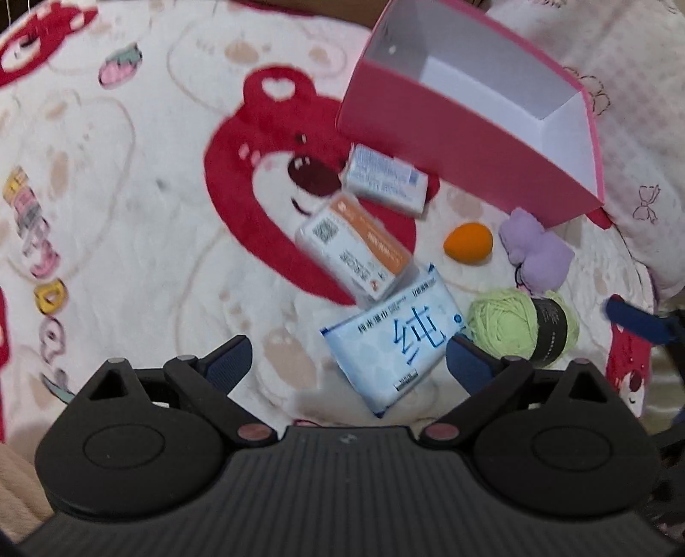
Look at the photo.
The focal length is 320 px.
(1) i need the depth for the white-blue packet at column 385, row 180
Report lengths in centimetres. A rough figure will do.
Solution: 28 cm
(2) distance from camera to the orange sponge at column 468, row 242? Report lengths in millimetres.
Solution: 286 mm
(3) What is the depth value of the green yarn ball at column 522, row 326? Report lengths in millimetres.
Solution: 231 mm
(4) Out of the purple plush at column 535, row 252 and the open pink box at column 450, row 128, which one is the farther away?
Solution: the purple plush
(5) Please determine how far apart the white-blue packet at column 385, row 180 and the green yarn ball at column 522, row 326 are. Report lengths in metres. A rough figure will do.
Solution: 0.18 m
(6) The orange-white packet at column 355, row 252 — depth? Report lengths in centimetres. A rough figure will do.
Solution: 25 cm
